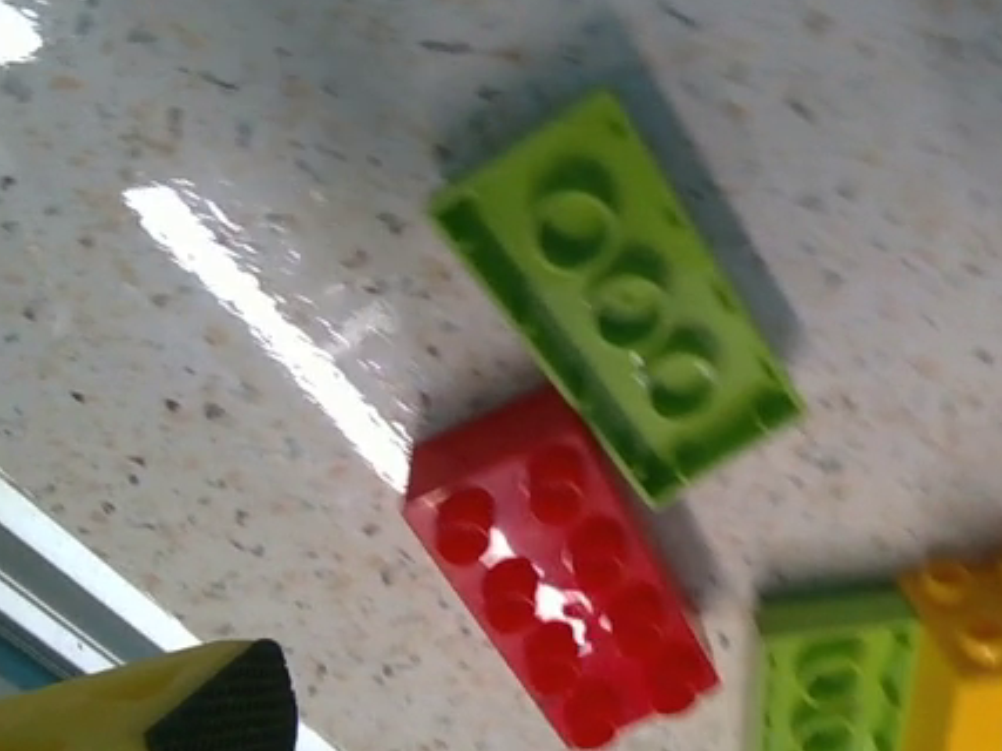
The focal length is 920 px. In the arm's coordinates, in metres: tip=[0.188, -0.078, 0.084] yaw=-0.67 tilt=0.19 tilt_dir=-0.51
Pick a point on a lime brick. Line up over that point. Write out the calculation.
Lime brick: pixel (620, 292)
Where the gripper would land: (581, 413)
Error right in the picture ≈ 0.007 m
Error up in the picture ≈ 0.020 m
Picture right, in the arm's axes = (cos(yaw), sin(yaw)) = (cos(-0.67), sin(-0.67)) = (0.784, -0.621)
Picture up, in the arm's axes = (-sin(yaw), cos(yaw)) = (0.621, 0.784)
Move = error right × picture right + error up × picture up = 0.007 × (0.784, -0.621) + 0.020 × (0.621, 0.784) = (0.018, 0.011) m
Target = tip + move = (0.188, -0.078) + (0.018, 0.011) = (0.206, -0.067) m
Distance to move = √(0.018² + 0.011²) = 0.021 m
Lined up to begin with (within 0.02 m)? 0.021 ≥ 0.02, so no
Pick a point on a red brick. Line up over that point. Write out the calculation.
Red brick: pixel (562, 564)
Where the gripper would land: (581, 413)
Error right in the picture ≈ -0.005 m
Error up in the picture ≈ -0.024 m
Picture right, in the arm's axes = (cos(yaw), sin(yaw)) = (cos(-0.67), sin(-0.67)) = (0.784, -0.621)
Picture up, in the arm's axes = (-sin(yaw), cos(yaw)) = (0.621, 0.784)
Move = error right × picture right + error up × picture up = -0.005 × (0.784, -0.621) + (-0.024) × (0.621, 0.784) = (-0.019, -0.016) m
Target = tip + move = (0.188, -0.078) + (-0.019, -0.016) = (0.169, -0.094) m
Distance to move = √((-0.019)² + (-0.016)²) = 0.025 m
Lined up to begin with (within 0.02 m)? 0.025 ≥ 0.02, so no
